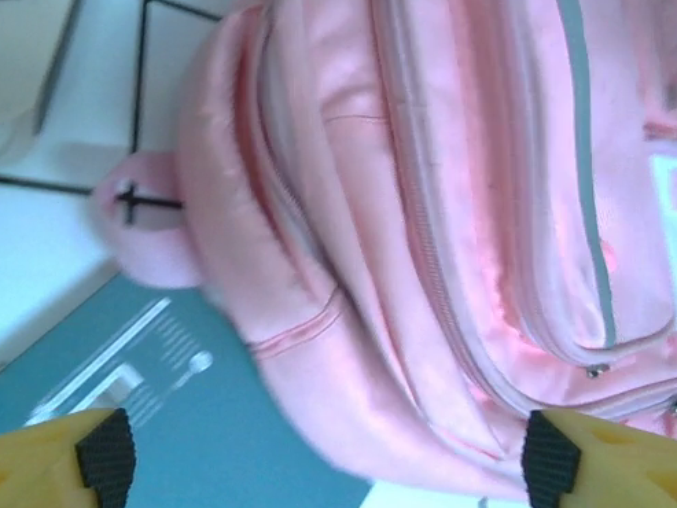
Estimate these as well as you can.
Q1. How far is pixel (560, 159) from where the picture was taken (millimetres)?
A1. It's 217 millimetres away.

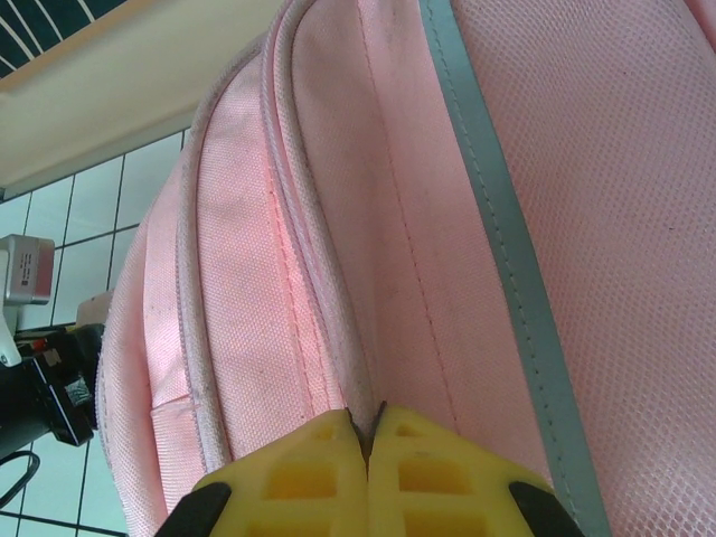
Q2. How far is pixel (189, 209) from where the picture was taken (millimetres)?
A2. It's 136 millimetres away.

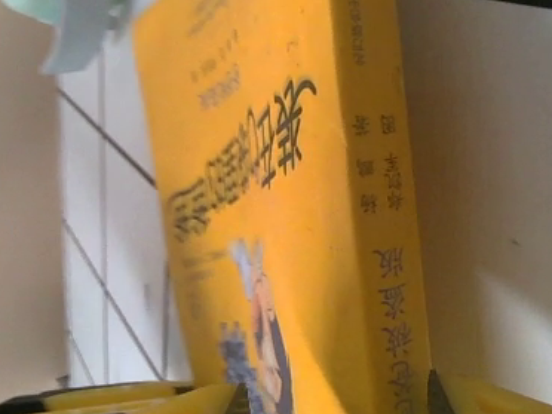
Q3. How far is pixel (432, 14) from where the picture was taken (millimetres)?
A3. It's 115 millimetres away.

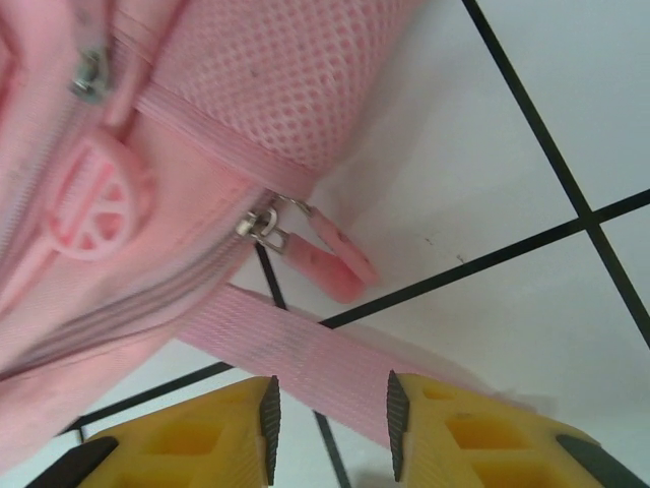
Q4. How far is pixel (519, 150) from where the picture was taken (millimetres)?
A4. It's 125 millimetres away.

